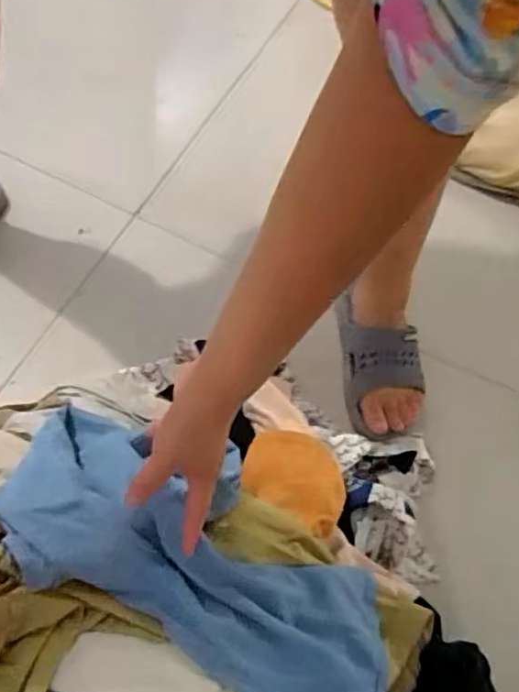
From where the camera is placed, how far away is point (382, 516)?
73.4 centimetres

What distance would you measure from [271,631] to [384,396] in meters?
0.393

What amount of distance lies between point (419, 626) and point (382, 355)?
365mm

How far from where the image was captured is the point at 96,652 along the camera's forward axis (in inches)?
18.99

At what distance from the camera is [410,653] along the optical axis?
565mm

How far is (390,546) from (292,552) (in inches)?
7.08

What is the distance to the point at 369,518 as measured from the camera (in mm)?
736

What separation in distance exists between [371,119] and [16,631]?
18.35 inches

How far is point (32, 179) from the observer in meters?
0.974

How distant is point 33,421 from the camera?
25.45 inches

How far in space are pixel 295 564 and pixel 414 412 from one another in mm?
316

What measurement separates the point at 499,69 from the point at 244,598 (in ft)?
1.394

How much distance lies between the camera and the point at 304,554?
23.11 inches

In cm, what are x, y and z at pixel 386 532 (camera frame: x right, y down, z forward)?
(15.3, 23.6, 72.2)

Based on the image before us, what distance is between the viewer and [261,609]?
52.2 centimetres

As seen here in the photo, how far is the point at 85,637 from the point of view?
49.0 centimetres

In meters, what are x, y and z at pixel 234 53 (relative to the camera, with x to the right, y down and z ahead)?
(-0.074, -0.668, 1.645)

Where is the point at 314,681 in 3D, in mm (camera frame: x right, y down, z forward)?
(51, 309, 506)
